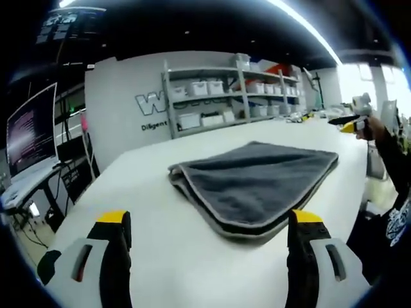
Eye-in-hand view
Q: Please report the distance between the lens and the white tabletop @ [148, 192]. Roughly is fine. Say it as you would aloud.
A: Twenty-nine centimetres
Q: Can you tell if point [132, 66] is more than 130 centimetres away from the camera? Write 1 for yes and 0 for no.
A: 1
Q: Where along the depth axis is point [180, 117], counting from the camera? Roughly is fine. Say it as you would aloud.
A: Two hundred forty centimetres
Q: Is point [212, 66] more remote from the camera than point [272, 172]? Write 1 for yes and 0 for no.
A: 1
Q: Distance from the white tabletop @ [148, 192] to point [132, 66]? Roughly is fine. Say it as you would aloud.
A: Three hundred two centimetres
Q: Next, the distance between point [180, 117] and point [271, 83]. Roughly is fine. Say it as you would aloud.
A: Three hundred thirteen centimetres
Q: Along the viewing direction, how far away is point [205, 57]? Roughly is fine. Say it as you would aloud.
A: Two hundred seventy-one centimetres
